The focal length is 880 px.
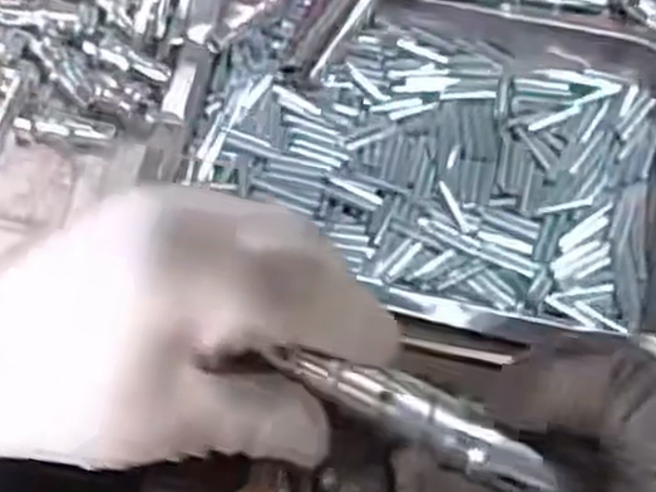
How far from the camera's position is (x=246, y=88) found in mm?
453

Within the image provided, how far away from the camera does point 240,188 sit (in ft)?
1.427

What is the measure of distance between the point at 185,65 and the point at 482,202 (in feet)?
0.534

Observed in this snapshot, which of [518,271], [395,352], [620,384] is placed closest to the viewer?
[620,384]

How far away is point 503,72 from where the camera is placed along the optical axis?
465 millimetres

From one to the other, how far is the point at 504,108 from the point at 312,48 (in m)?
0.104

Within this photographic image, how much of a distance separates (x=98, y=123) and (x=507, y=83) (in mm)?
213

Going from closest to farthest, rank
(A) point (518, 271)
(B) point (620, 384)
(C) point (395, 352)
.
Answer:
1. (B) point (620, 384)
2. (C) point (395, 352)
3. (A) point (518, 271)

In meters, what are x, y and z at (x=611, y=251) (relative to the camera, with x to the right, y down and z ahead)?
(0.134, 0.002, 0.434)

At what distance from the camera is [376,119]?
45.2 cm

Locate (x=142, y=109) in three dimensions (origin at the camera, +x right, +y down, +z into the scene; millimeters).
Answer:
(-93, -68, 433)

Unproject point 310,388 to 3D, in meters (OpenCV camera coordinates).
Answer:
(-0.006, 0.043, 0.270)

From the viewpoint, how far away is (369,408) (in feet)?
0.893

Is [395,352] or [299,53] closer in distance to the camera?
[395,352]

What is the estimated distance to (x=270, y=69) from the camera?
0.457m

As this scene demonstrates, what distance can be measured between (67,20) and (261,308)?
0.283m

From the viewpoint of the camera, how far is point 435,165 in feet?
1.454

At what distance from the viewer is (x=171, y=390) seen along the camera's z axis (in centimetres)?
23.4

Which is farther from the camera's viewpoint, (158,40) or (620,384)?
(158,40)

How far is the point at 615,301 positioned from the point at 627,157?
0.254 feet

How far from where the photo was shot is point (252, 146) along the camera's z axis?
17.33 inches

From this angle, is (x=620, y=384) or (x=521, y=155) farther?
(x=521, y=155)

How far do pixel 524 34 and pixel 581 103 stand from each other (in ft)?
0.152
